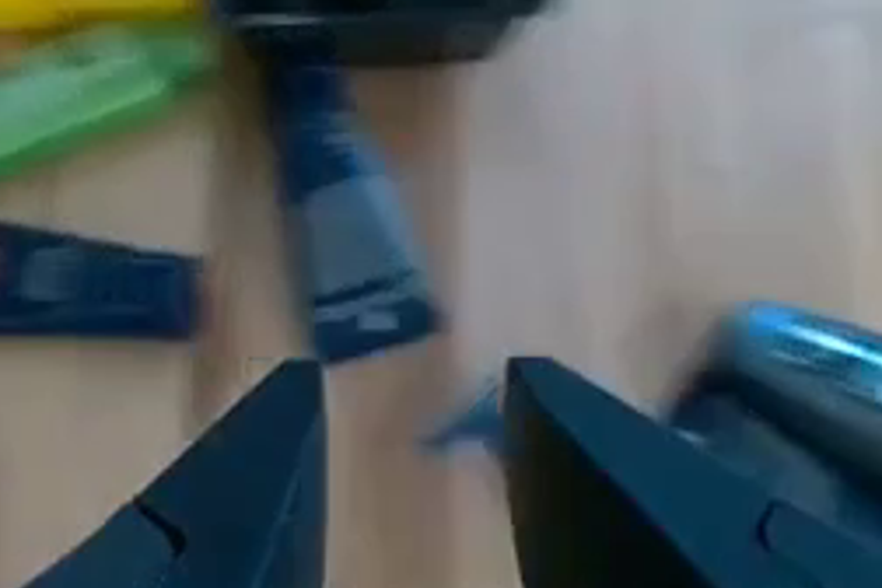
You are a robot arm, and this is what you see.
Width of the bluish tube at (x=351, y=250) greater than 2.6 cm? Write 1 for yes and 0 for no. 1
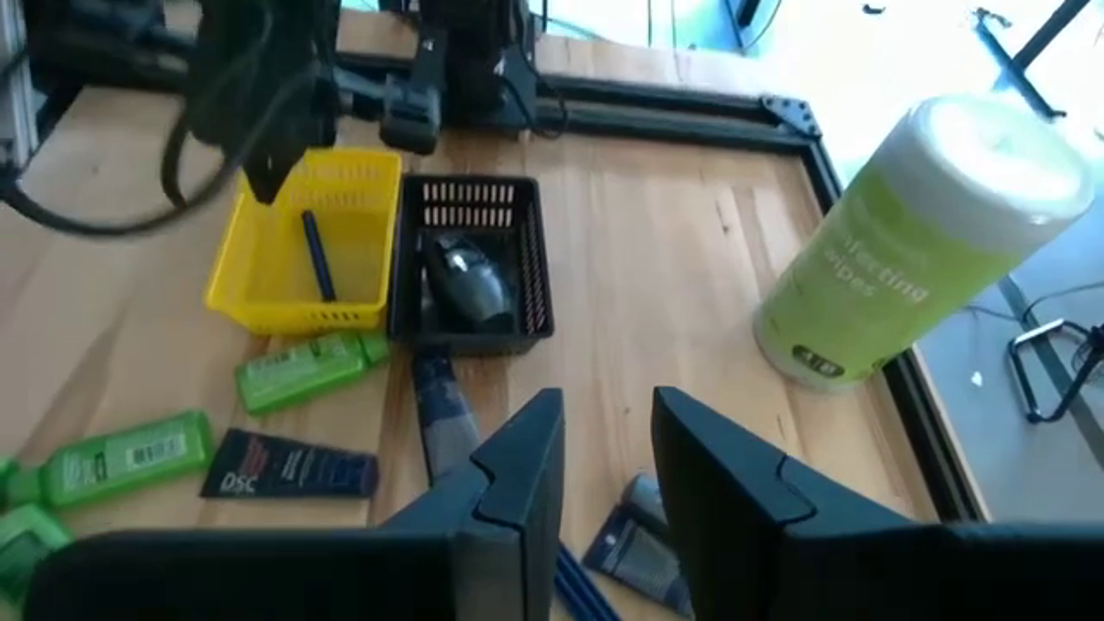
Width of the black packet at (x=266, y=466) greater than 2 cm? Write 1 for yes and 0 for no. 1
